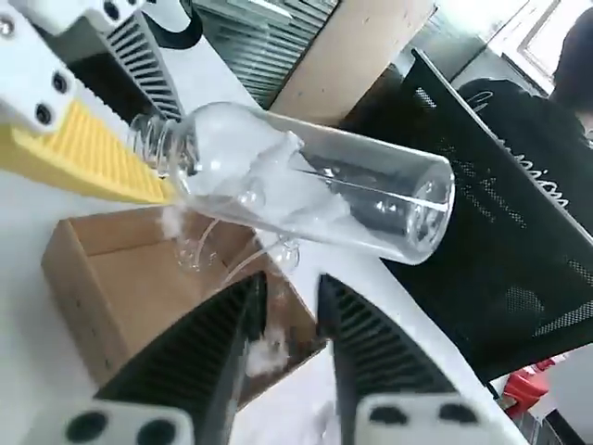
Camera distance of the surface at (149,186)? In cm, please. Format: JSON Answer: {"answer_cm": 14.7}
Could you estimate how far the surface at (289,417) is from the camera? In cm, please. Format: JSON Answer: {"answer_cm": 32.9}
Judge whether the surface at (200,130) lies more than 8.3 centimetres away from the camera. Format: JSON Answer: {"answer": true}
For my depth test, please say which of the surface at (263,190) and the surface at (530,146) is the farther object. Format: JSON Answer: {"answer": "surface at (530,146)"}
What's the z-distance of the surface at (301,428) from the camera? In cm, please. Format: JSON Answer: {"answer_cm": 32.9}
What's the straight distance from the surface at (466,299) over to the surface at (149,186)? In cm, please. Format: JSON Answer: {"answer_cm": 58.7}
